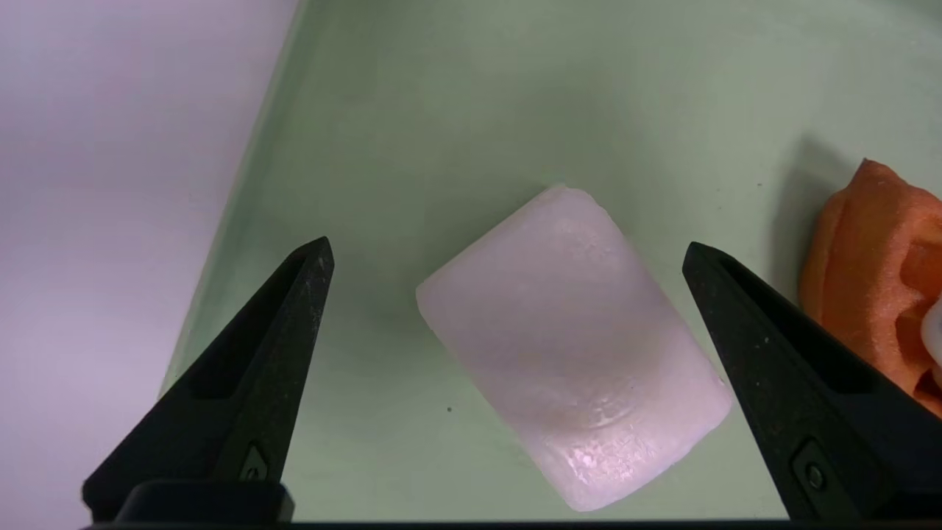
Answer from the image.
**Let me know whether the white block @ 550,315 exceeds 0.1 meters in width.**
no

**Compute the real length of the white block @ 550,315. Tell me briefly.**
About 0.087 meters.

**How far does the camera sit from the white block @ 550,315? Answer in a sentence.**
I'd say 0.135 meters.

